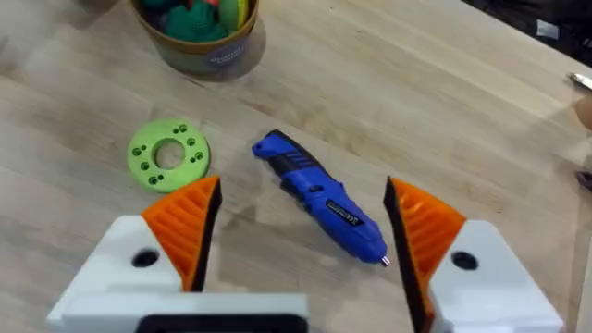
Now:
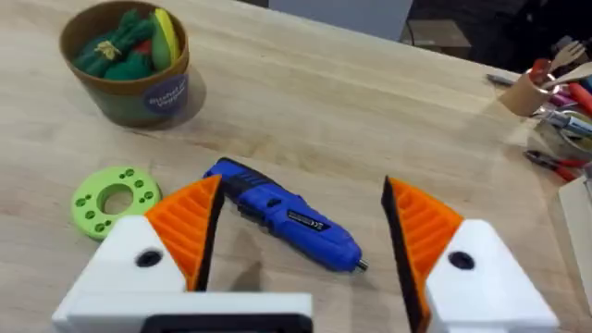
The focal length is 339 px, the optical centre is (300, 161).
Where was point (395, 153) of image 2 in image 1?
[445, 152]
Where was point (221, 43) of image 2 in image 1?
out of view
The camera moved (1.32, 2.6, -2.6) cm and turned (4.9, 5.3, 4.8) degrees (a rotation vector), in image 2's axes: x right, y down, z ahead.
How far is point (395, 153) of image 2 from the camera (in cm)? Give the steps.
In image 1: (445, 152)
Lens distortion: small
Without the rotation = (445, 152) rotated by (-4.9, -5.3, -4.8) degrees = (409, 170)
Shift in y = 170 - 153 = 17 px
Pixels from centre = 170 - 161 = 9 px
Depth = (focal length * move down - pixels from centre * move ahead) / shift = (339 * 2.6 - 9 * (-2.6)) / 17 = (881.4 - (-23.4)) / 17 = 904.8 / 17 = 53.2 cm
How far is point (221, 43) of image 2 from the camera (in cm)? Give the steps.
In image 1: out of view, so can't triangulate
Estimated depth: about 50.2 cm
